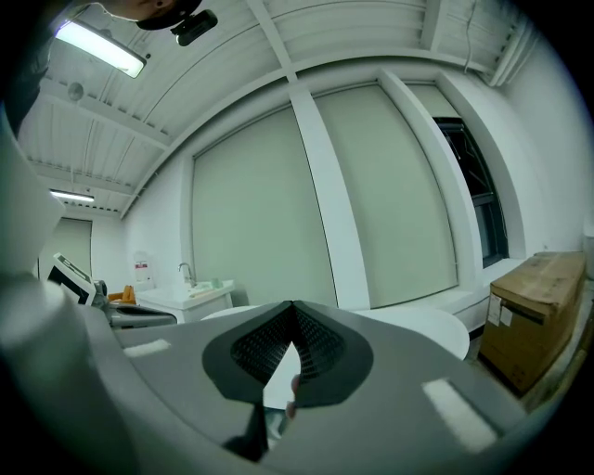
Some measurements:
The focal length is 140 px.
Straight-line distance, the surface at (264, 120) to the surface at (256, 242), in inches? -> ~52.6in
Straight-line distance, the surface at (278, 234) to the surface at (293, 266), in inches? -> ~11.3in
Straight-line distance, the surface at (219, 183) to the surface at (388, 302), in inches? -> ~75.6in
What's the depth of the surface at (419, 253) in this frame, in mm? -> ~805mm
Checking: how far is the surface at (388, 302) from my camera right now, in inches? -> ~33.4in
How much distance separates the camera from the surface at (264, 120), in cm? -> ~128.1cm
